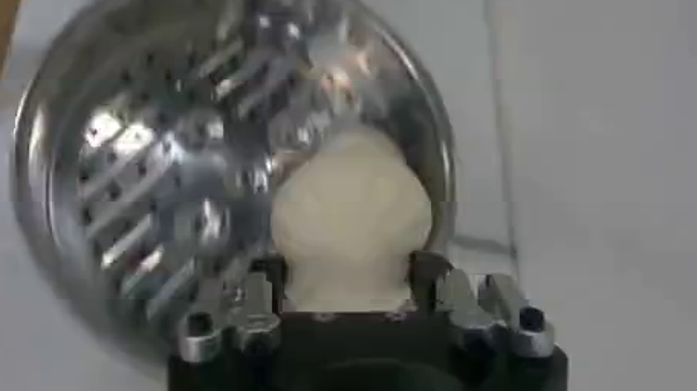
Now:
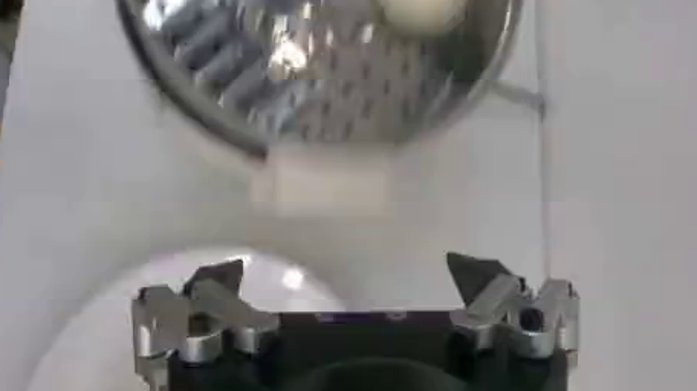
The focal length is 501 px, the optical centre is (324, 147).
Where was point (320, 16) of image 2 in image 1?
[256, 204]
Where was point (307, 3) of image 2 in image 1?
[244, 192]
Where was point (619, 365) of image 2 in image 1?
out of view
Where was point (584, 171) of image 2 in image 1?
[559, 328]
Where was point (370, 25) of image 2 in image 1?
hidden
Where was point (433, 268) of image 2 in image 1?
out of view
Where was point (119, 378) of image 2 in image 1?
out of view
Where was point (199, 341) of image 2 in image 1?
on the gripper
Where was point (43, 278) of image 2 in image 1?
out of view
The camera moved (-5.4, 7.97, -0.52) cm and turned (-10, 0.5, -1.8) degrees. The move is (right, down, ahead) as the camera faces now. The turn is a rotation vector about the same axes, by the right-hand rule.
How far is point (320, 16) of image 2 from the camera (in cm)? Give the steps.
In image 1: (256, 204)
Lens distortion: small
With the camera's turn undone = (256, 204) rotated by (10, -0.5, 1.8) degrees = (251, 114)
Parallax in y = 114 - 16 = 98 px
Pixels from centre = 114 - 147 = -33 px
Depth = (focal length · move down - pixels from centre · move ahead) / parallax = (501 · 7.97 - (-33) · (-0.52)) / 98 = (3992.97 - 17.16) / 98 = 3975.81 / 98 = 40.6 cm
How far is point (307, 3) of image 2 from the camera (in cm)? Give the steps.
In image 1: (244, 192)
Lens distortion: small
With the camera's turn undone = (244, 192) rotated by (10, -0.5, 1.8) degrees = (239, 102)
Parallax in y = 102 - 3 = 99 px
Pixels from centre = 102 - 147 = -45 px
Depth = (focal length · move down - pixels from centre · move ahead) / parallax = (501 · 7.97 - (-45) · (-0.52)) / 99 = (3992.97 - 23.4) / 99 = 3969.57 / 99 = 40.1 cm
